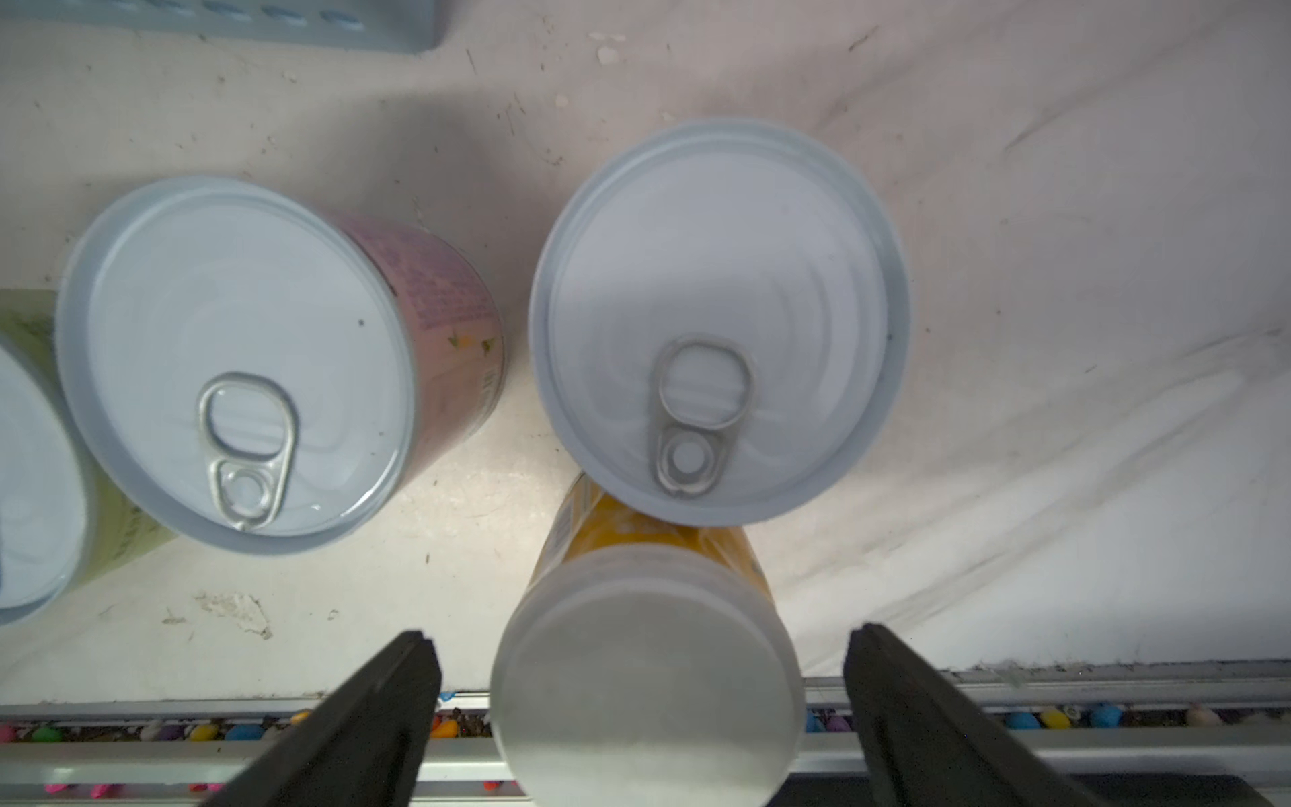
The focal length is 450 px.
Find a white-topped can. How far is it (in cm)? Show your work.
Location: (719, 304)
Edges: (529, 322), (910, 322)
Size in pixels = 910 − 529 = 381 px
Real size ≈ 7.7 cm
Distance = focal length × real size / size in pixels = 450 × 7.7 / 381 = 9.1 cm
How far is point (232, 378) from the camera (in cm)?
9.7
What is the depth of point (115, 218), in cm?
8.9
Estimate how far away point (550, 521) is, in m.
0.166
